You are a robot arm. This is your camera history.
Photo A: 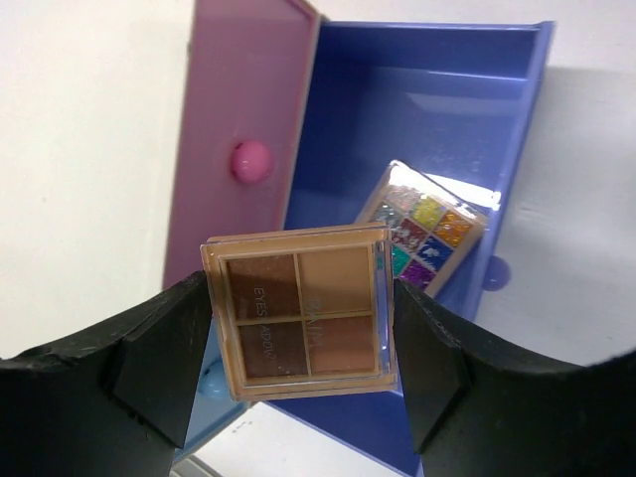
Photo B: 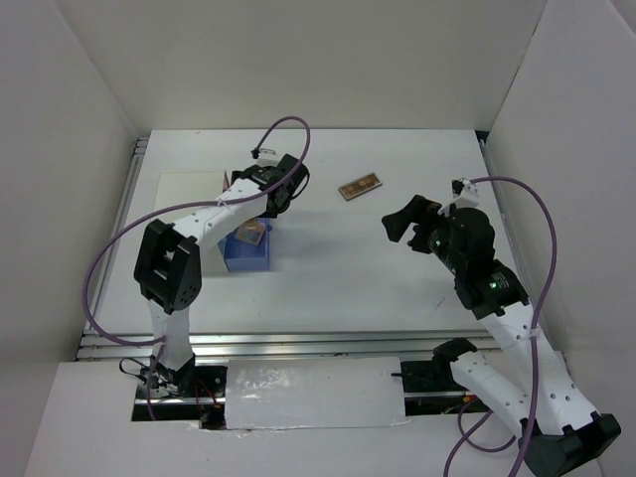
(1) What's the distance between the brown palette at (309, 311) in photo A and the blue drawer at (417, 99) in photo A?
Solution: 180 mm
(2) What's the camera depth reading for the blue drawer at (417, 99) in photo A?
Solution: 251 mm
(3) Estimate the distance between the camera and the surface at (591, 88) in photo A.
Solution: 208 mm
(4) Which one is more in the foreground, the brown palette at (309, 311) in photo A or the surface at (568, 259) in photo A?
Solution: the brown palette at (309, 311) in photo A
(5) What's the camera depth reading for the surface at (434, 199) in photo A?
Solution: 247 mm
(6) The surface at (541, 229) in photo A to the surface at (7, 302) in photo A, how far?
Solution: 306 mm
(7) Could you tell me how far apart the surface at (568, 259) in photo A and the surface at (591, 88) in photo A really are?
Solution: 94 mm
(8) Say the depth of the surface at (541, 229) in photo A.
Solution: 226 mm
